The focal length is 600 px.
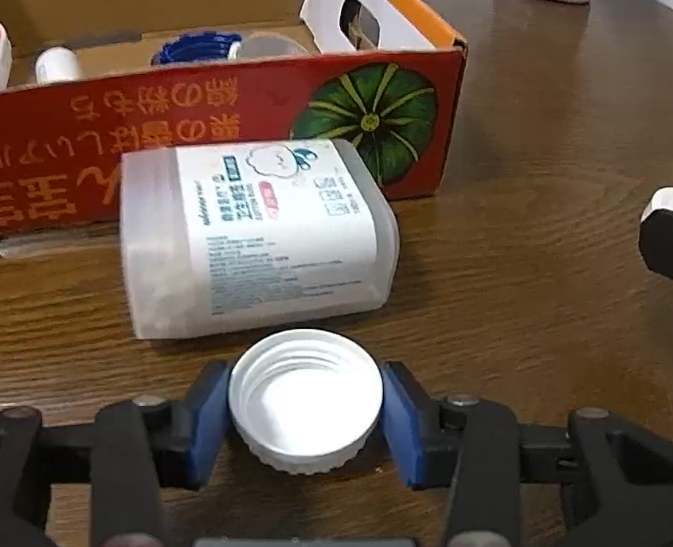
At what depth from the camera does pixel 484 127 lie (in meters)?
0.312

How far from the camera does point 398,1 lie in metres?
0.264

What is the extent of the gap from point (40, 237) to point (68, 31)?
0.725 ft

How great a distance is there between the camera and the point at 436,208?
255 millimetres

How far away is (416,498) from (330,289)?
0.223ft

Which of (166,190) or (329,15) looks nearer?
(166,190)

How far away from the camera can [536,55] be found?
1.325 ft

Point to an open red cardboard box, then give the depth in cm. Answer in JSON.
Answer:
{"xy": [88, 177], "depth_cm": 20.6}

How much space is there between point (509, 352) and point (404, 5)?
0.165 m

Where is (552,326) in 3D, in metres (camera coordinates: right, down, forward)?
(0.078, 0.020, 0.207)

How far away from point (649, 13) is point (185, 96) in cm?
57.7

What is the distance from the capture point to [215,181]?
0.185m

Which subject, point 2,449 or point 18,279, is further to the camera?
point 18,279

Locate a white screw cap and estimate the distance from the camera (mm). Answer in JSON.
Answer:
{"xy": [305, 400], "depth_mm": 152}

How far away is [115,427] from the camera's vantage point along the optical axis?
9.1 centimetres

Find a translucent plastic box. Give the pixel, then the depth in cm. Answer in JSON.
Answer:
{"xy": [260, 237], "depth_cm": 17.0}

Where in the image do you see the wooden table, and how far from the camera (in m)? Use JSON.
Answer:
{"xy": [590, 193], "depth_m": 0.271}

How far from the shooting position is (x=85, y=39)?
1.221 feet

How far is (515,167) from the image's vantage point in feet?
0.932

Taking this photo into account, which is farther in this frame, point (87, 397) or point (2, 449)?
point (87, 397)

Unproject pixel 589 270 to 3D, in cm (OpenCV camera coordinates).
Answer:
(10.4, 0.0, 23.0)
